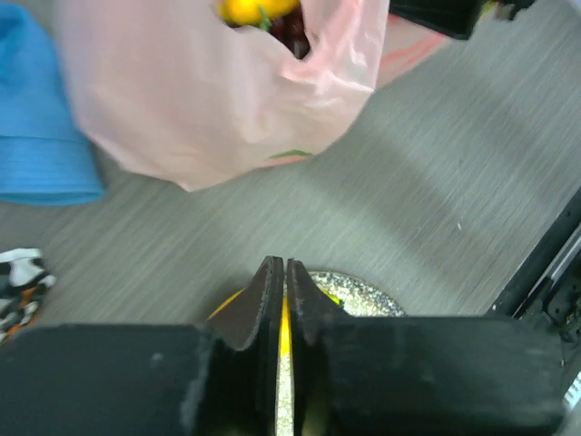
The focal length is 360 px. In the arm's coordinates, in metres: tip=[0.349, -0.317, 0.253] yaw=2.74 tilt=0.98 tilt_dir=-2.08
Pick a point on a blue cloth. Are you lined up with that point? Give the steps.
Blue cloth: pixel (47, 159)
Where the gripper would land if lowered straight down: (247, 257)
Gap right in the image ≈ -0.182 m
Gap up in the image ≈ 0.087 m
Image right, in the arm's axes = (cos(yaw), sin(yaw)) = (cos(2.74), sin(2.74)) = (-0.920, 0.391)
Image up, in the arm's axes = (-sin(yaw), cos(yaw)) = (-0.391, -0.920)
Move = gap right · image right + gap up · image up = -0.182 · (-0.920, 0.391) + 0.087 · (-0.391, -0.920) = (0.133, -0.151) m
New position = tip + move = (0.349, -0.317) + (0.133, -0.151) = (0.482, -0.468) m
Length of the move = √(0.133² + (-0.151)²) = 0.201 m
Lined up (within 0.02 m)? 0.201 ≥ 0.02, so no
